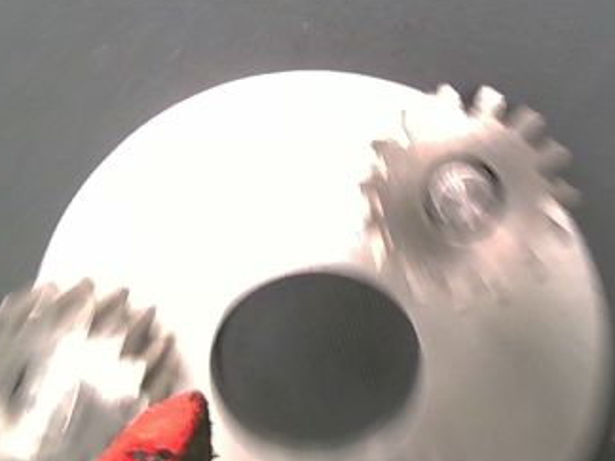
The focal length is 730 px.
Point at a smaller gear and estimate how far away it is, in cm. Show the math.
Location: (469, 198)
Endpoints: (458, 94), (481, 292)
Apparent size = √((481 - 458)² + (292 - 94)²) = 199 px
Real size ≈ 4.4 cm
Distance = focal length · real size / apparent size = 730 · 4.4 / 199 = 16.1 cm
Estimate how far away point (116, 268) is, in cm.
15.8
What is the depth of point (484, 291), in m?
0.163
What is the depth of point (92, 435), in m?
0.140
